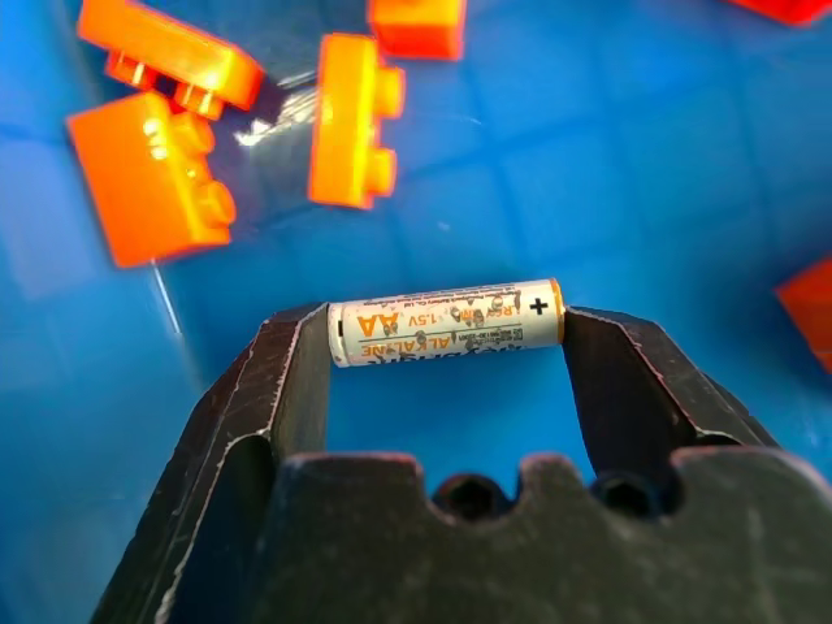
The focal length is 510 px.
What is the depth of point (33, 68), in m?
0.098
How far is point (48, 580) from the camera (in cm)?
7.6
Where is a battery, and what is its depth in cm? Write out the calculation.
Position in the image: (445, 324)
Edges: (328, 336), (565, 311)
Apparent size = sqrt((565 - 328)**2 + (336 - 311)**2) = 238 px
Real size ~ 4.9 cm
Depth = focal length * real size / apparent size = 510 * 4.9 / 238 = 10.5 cm
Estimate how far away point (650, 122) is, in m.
0.105
